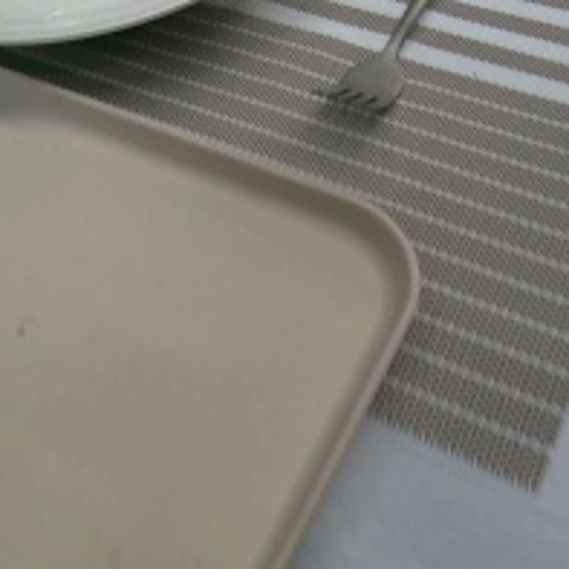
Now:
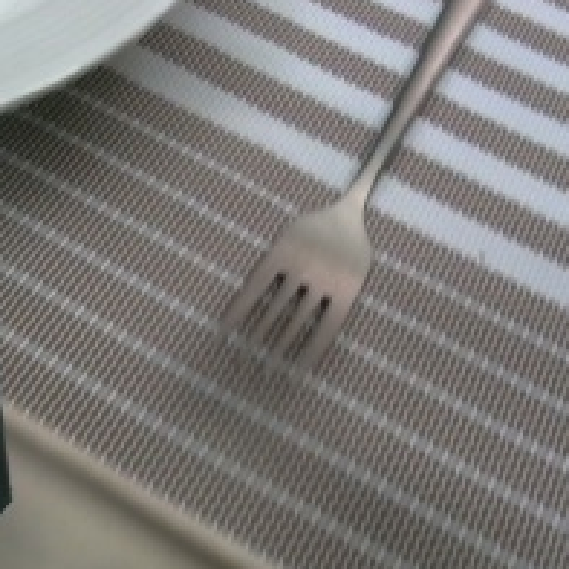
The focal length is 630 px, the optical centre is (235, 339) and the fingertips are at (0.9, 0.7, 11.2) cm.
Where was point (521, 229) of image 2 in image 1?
[501, 59]
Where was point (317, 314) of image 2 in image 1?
[371, 109]
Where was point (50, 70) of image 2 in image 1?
out of view
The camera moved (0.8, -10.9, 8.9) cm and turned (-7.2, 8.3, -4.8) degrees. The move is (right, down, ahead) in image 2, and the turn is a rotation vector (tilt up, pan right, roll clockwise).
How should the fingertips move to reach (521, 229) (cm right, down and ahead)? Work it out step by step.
Same point in image 1: (501, 59)
Lens distortion: small
Without the rotation = (501, 59) rotated by (7.2, -8.3, 4.8) degrees = (437, -3)
Parallax in y = -3 − 229 = -232 px
Pixels from centre = -3 − 339 = -342 px
Depth = (focal length × move down − pixels from centre × move ahead) / parallax = (630 × (-10.9) − (-342) × 8.9) / (-232) = (-6867 − (-3043.8)) / (-232) = -3823.2 / (-232) = 16.5 cm
Right of the camera = (x − centre x) × depth / focal length = (521 − 235) × 16.5 / 630 = 7.5 cm
Down from the camera = (y − centre y) × depth / focal length = (229 − 339) × 16.5 / 630 = -2.9 cm
From the fingertips = (right, down, depth) − fingertips = (7.5, -2.9, 16.5) − (0.9, 0.7, 11.2) = (6.6, -3.6, 5.3) cm
Between the fingers? no
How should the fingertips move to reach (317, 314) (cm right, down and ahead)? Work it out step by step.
Same point in image 1: (371, 109)
Lens distortion: small
Without the rotation = (371, 109) rotated by (7.2, -8.3, 4.8) degrees = (305, 30)
Parallax in y = 30 − 314 = -284 px
Pixels from centre = 30 − 339 = -309 px
Depth = (focal length × move down − pixels from centre × move ahead) / parallax = (630 × (-10.9) − (-309) × 8.9) / (-284) = (-6867 − (-2750.1)) / (-284) = -4116.9 / (-284) = 14.5 cm
Right of the camera = (x − centre x) × depth / focal length = (317 − 235) × 14.5 / 630 = 1.9 cm
Down from the camera = (y − centre y) × depth / focal length = (314 − 339) × 14.5 / 630 = -0.6 cm
From the fingertips = (right, down, depth) − fingertips = (1.9, -0.6, 14.5) − (0.9, 0.7, 11.2) = (1.0, -1.3, 3.3) cm
Between the fingers? no
